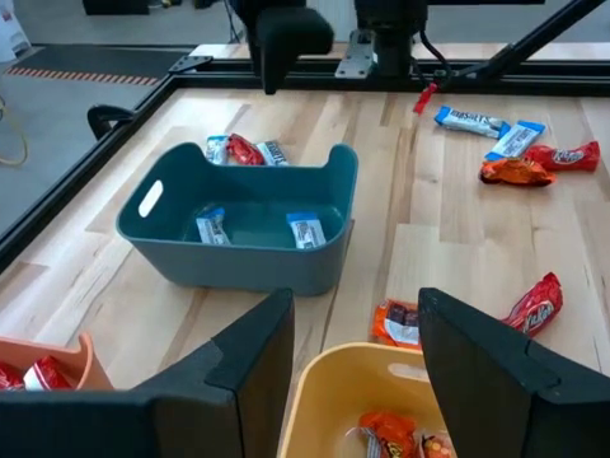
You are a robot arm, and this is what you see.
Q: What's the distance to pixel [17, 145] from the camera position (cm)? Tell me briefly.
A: Pixel [17, 145] sits about 238 centimeters away.
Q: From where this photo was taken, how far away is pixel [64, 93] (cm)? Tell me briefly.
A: About 280 centimeters from the camera.
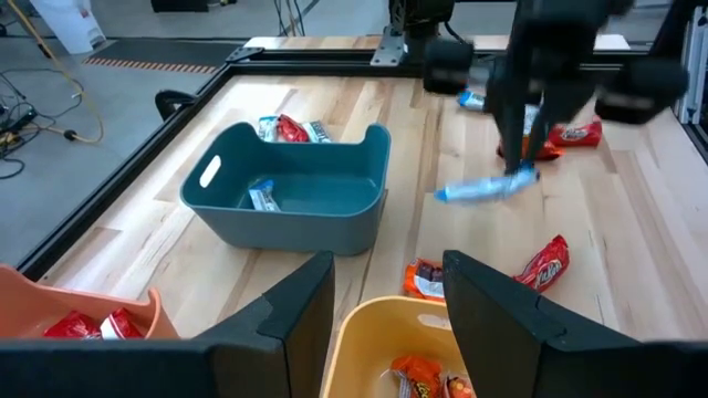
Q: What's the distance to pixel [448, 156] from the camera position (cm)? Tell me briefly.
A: Pixel [448, 156] sits about 47 centimeters away.
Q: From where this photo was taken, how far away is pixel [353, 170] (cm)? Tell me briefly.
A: About 44 centimeters from the camera.
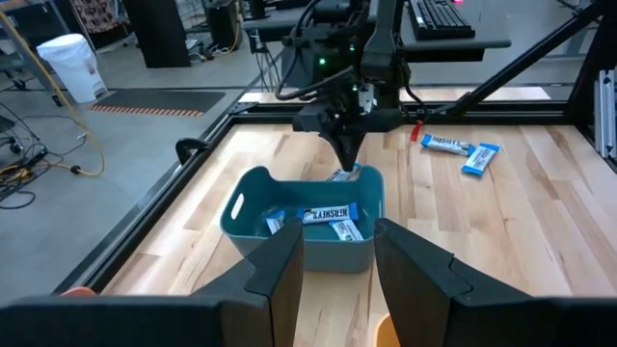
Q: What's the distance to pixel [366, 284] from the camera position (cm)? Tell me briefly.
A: Pixel [366, 284] sits about 39 centimeters away.
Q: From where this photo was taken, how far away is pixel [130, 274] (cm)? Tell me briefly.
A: About 44 centimeters from the camera.
